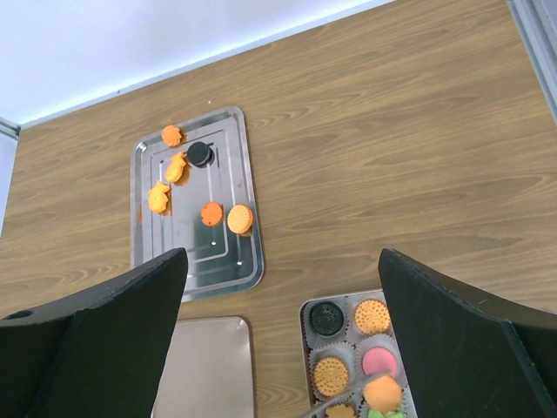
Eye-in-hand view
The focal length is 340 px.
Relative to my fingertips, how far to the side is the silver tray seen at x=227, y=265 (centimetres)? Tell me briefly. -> I'd say 9 cm to the left.
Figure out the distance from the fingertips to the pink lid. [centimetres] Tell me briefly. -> Looks like 38 cm.
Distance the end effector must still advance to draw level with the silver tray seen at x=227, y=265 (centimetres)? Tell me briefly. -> About 21 cm along the axis.
